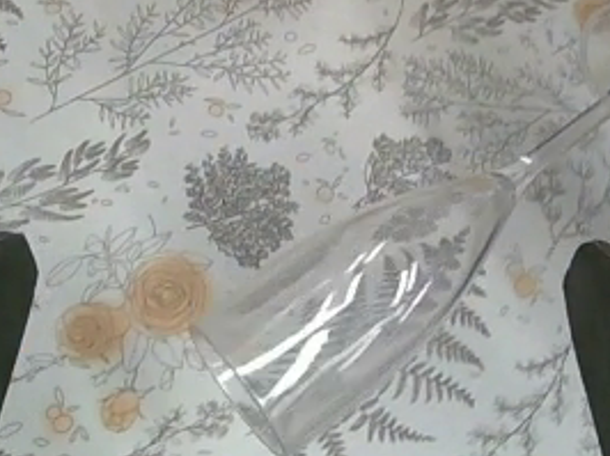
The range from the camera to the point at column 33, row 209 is 43.0 cm.
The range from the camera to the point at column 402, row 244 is 30.6 cm.
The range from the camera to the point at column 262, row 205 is 46.2 cm.
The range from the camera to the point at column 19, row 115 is 43.8 cm.
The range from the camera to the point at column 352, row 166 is 48.1 cm.
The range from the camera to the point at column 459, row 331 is 47.6 cm.
